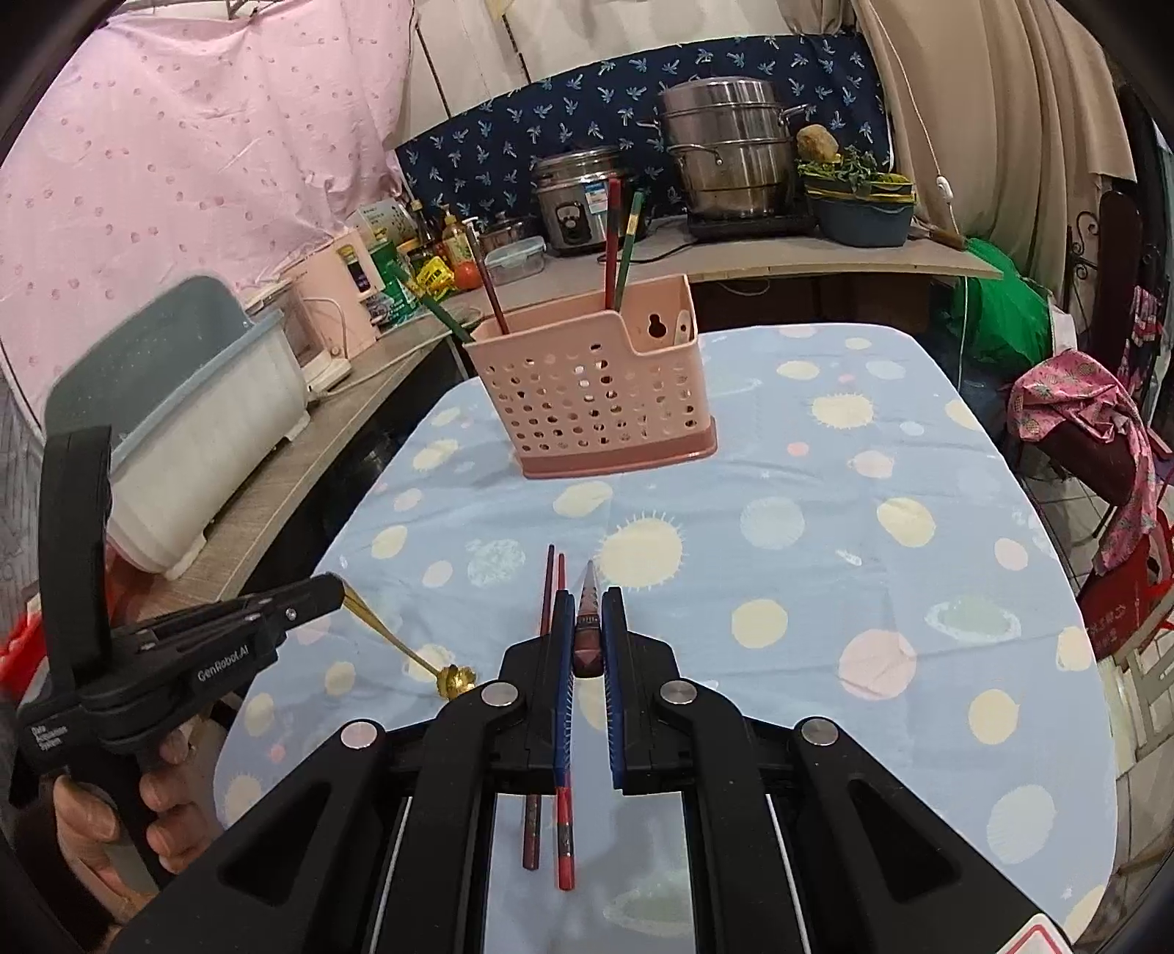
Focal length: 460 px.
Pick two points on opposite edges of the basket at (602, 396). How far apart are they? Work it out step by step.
True span ≈ 16.1 cm
Edges: (573, 296), (607, 473)
Span in the image = sqrt((607 - 573)^2 + (473 - 296)^2) = 180 px
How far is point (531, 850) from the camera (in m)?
0.186
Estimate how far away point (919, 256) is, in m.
0.598
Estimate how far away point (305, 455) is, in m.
0.506
